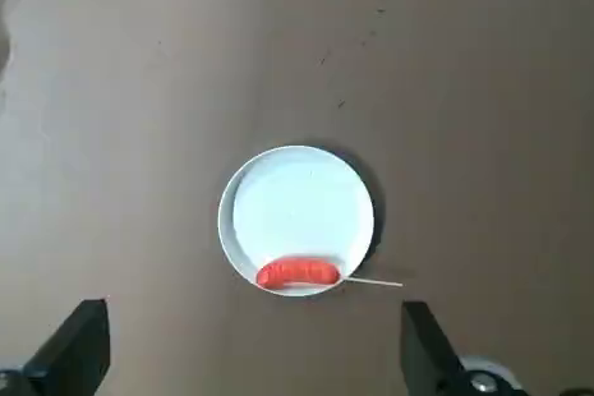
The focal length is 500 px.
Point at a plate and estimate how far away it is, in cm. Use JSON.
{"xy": [297, 201], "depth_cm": 59.5}
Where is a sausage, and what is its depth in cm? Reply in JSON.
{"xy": [297, 270], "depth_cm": 58.2}
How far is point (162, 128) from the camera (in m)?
0.590
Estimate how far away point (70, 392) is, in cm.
11.5
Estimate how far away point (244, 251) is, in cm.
60.3
